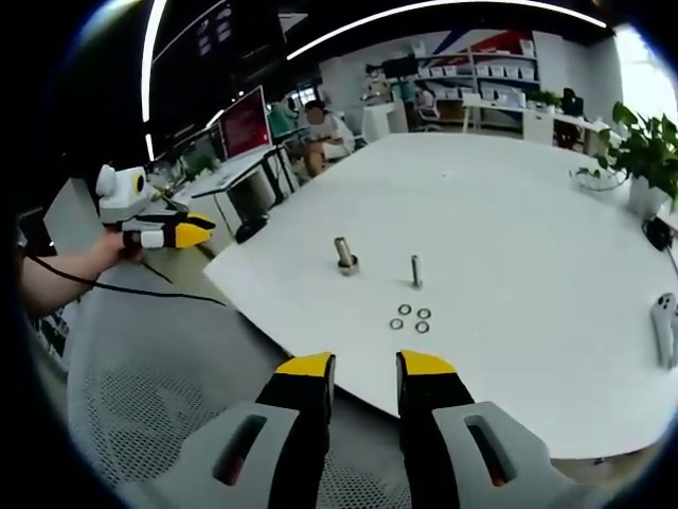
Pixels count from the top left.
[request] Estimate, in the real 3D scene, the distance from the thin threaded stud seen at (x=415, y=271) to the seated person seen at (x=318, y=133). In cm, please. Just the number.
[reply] 251.7
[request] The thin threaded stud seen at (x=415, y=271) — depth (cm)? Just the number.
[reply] 30.9
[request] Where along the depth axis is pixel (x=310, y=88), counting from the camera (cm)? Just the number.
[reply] 424.4
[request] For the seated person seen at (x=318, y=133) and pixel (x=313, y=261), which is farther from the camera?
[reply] seated person seen at (x=318, y=133)
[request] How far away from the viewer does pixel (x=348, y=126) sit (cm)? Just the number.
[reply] 246.1
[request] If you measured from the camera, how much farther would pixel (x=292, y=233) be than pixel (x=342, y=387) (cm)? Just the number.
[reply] 31.8
